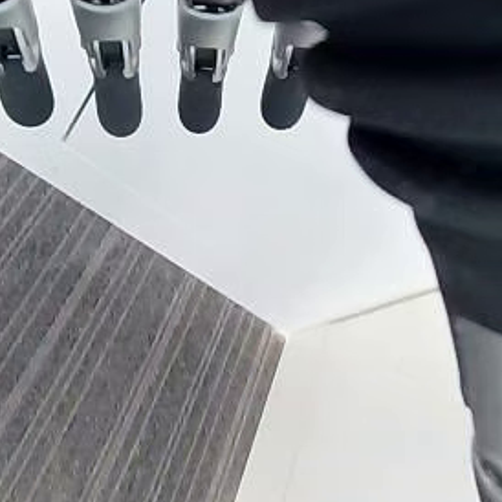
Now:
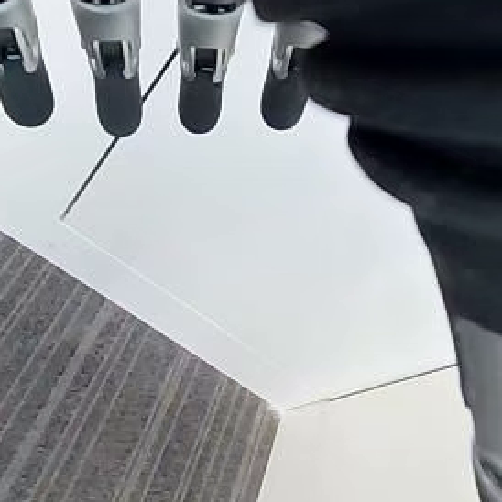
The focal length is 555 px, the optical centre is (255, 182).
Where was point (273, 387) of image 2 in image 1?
[278, 312]
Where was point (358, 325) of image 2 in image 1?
[360, 245]
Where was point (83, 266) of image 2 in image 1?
[87, 190]
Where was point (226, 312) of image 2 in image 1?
[229, 234]
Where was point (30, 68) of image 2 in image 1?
on the gripper
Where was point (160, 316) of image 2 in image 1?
[165, 240]
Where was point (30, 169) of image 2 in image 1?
hidden
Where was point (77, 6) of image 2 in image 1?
on the gripper
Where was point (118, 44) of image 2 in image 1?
on the gripper
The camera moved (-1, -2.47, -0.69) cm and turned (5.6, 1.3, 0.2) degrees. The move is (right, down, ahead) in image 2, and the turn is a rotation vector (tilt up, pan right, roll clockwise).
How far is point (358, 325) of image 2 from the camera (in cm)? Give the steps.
Match in image 1: (360, 245)
Lens distortion: small
With the camera's turn undone = (360, 245) rotated by (-5.6, -1.3, -0.2) degrees = (349, 300)
Parallax in y = 300 - 325 = -25 px
Pixels from centre = 300 - 182 = 118 px
Depth = (focal length * move down - pixels from centre * move ahead) / parallax = (555 * (-2.47) - 118 * (-0.69)) / (-25) = (-1370.85 - (-81.42)) / (-25) = -1289.43 / (-25) = 51.6 cm
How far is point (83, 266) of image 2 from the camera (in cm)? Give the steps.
Match in image 1: (87, 190)
Lens distortion: small
With the camera's turn undone = (87, 190) rotated by (-5.6, -1.3, -0.2) degrees = (72, 245)
Parallax in y = 245 - 266 = -21 px
Pixels from centre = 245 - 182 = 63 px
Depth = (focal length * move down - pixels from centre * move ahead) / parallax = (555 * (-2.47) - 63 * (-0.69)) / (-21) = (-1370.85 - (-43.47)) / (-21) = -1327.38 / (-21) = 63.2 cm
